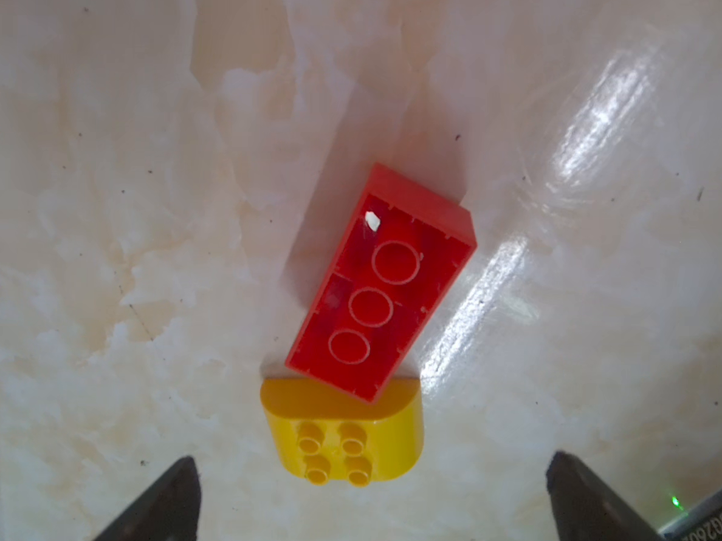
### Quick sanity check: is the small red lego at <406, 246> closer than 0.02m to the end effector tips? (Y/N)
N

